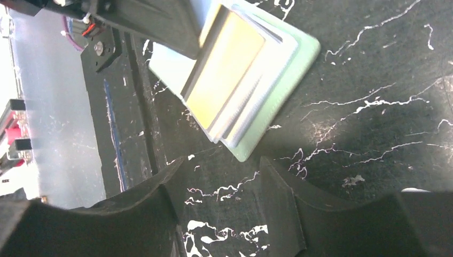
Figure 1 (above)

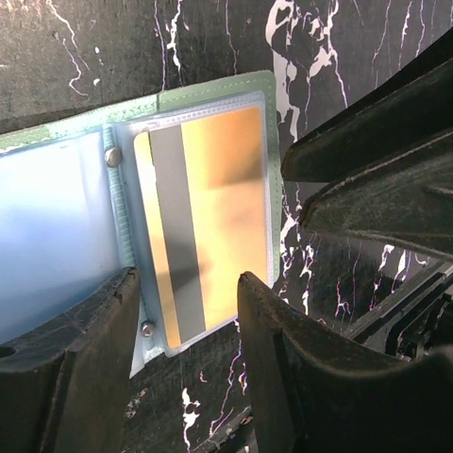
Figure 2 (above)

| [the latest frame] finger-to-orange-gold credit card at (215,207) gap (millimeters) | 29 |
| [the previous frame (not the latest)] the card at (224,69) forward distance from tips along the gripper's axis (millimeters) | 68 |
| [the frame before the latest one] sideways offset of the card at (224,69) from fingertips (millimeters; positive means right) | 7 |
